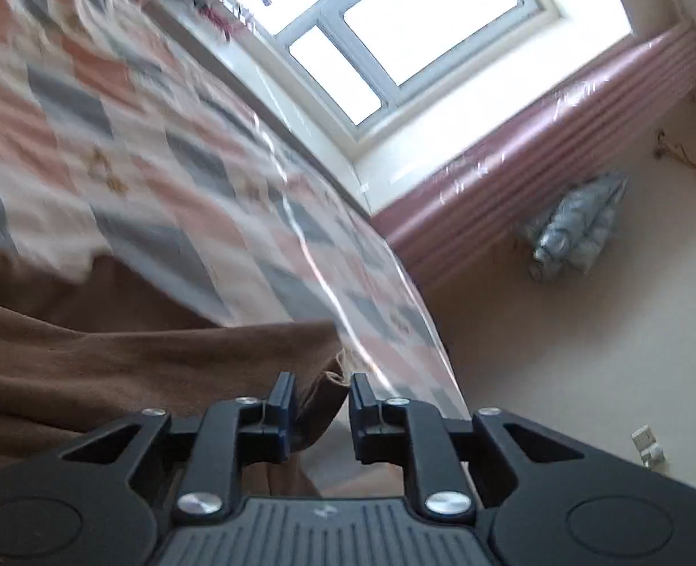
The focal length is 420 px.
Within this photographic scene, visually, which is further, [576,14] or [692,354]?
[576,14]

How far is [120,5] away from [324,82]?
1570 millimetres

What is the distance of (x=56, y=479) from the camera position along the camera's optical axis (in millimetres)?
57

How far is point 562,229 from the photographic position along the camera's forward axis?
169.4cm

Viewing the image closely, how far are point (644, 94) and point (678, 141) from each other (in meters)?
0.616

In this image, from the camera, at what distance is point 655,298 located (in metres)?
1.674

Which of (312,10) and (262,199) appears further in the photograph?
(312,10)

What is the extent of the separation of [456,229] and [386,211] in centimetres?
30.9

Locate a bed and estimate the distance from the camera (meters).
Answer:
[48, 106], 0.390 meters

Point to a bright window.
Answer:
[413, 25]

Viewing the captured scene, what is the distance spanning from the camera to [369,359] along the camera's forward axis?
2.397 ft

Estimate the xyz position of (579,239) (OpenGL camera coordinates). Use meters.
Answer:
(1.027, 0.192, -1.711)

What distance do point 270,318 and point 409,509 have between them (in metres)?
0.520

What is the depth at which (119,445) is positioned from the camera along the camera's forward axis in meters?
0.079

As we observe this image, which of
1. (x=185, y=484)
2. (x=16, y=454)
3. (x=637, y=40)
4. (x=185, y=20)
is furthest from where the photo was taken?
(x=637, y=40)

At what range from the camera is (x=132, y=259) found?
405 millimetres

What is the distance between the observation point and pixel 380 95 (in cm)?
224.1

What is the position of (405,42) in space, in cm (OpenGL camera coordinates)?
(32.5, 130.3, -206.6)

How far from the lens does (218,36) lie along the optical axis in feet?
5.286
